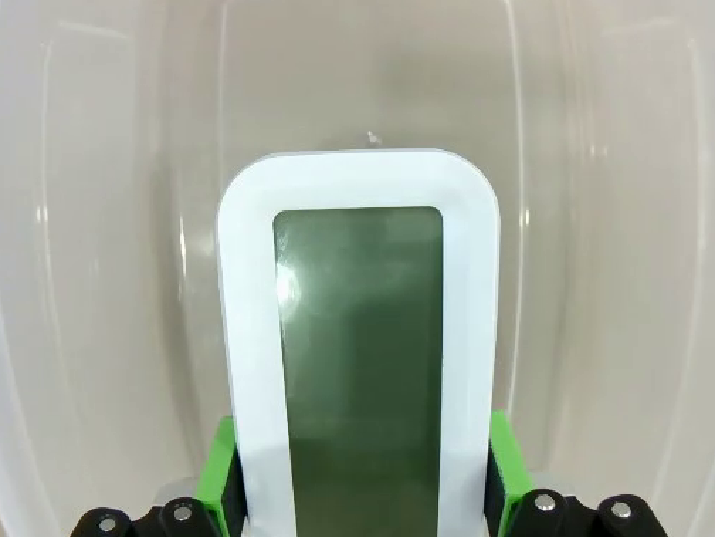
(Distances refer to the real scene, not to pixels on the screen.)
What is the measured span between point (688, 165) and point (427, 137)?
96mm

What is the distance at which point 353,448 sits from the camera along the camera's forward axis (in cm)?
11.7

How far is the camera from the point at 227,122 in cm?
19.5

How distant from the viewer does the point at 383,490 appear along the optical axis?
0.119m

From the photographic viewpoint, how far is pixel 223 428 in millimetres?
129

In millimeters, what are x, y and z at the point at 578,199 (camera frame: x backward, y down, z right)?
(-192, -28, 87)

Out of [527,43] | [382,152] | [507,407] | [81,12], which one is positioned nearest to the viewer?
[382,152]

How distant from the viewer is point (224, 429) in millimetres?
128

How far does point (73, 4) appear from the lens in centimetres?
14.1

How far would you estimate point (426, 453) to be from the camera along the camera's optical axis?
0.385ft

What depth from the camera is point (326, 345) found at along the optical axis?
0.114 m

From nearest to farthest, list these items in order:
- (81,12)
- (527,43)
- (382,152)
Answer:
(382,152) < (81,12) < (527,43)

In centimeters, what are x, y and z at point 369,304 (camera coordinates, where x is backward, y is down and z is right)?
(-11.3, 0.8, 0.3)

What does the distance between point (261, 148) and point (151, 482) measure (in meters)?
0.161

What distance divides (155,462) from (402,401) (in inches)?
6.15

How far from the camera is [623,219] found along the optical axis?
0.590 ft

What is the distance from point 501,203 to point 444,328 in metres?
0.099

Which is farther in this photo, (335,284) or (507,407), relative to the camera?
(507,407)

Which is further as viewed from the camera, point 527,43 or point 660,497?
point 527,43

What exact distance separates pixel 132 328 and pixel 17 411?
93mm

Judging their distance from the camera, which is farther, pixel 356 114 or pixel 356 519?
pixel 356 114

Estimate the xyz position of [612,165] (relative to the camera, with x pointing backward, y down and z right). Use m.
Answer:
(-0.181, -0.040, 0.098)

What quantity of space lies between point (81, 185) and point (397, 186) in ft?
0.486
